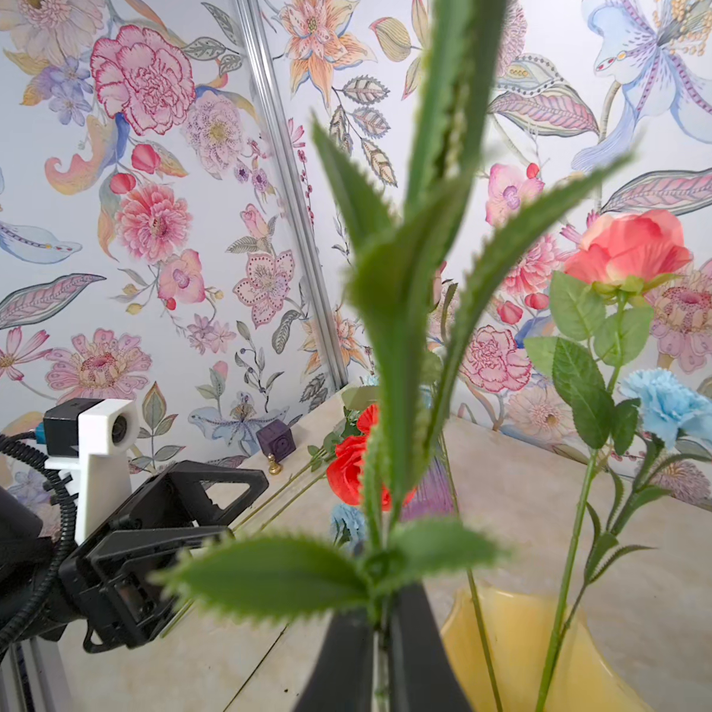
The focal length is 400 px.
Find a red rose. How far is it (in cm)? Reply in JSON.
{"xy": [351, 455], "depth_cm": 34.1}
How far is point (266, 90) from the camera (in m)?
0.817
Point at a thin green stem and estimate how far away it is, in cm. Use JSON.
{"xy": [556, 639], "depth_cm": 28.7}
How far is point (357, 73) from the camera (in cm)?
68.8
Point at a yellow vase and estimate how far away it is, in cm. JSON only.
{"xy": [588, 688], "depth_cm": 26.5}
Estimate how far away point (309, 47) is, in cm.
73.1
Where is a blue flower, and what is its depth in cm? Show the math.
Pixel: (675, 409)
Edge pixels: (665, 443), (697, 393)
Size in pixels = √((697 - 665)² + (443 - 393)²) = 59 px
Real size ≈ 3.5 cm
Distance from the camera = focal length × real size / size in pixels = 400 × 3.5 / 59 = 23.7 cm
